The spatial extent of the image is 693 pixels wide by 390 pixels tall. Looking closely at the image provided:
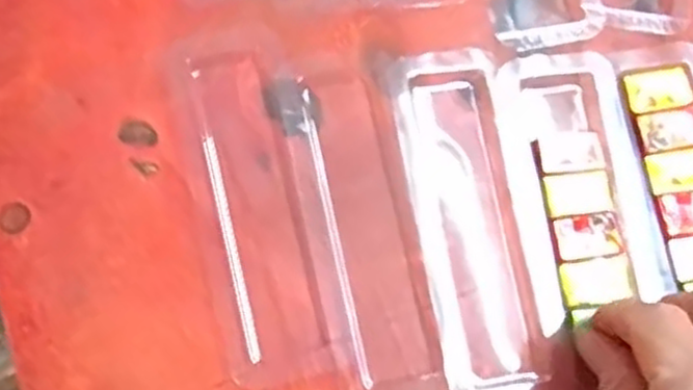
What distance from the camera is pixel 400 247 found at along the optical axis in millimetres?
296

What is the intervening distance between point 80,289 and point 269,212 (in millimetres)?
76

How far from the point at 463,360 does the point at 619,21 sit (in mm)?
151

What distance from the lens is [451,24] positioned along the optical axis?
31.0cm

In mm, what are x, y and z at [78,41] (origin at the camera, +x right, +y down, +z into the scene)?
(-108, -62, 312)

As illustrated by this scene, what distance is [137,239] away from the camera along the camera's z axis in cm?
29.4

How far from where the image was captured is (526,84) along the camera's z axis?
0.305 metres

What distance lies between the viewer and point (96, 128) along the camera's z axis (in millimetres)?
302

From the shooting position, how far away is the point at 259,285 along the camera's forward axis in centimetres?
28.9

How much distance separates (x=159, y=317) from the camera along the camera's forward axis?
0.940ft

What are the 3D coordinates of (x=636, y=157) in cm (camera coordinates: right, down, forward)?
(11.3, -1.5, 29.8)

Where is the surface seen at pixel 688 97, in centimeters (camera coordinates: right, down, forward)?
(13.5, -3.9, 30.3)

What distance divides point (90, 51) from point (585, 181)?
20.2 centimetres

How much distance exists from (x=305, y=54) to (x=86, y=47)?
0.088 meters

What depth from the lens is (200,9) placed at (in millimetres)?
310

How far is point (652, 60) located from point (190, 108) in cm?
18.5

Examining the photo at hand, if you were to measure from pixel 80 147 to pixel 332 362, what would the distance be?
0.421ft

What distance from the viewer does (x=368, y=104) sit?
1.007 ft
